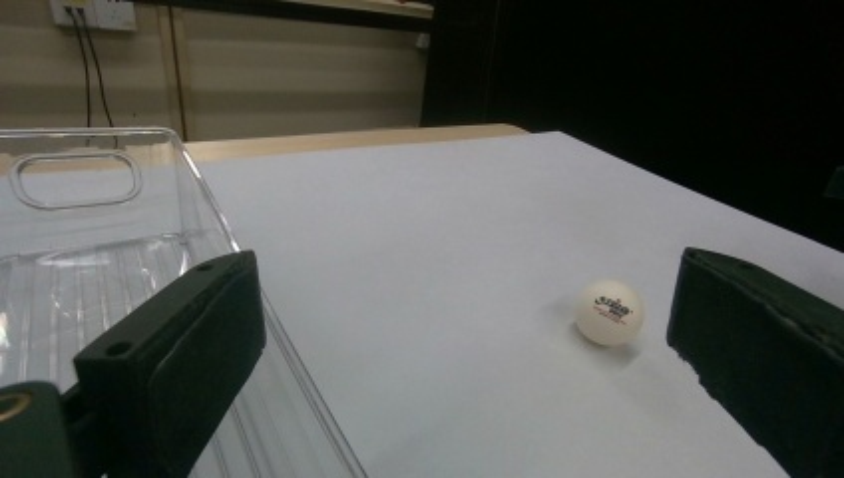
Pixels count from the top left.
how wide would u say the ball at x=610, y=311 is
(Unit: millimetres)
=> 36 mm
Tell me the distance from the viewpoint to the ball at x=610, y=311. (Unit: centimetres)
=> 24.4 cm
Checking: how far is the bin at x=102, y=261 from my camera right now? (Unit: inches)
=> 10.0 in
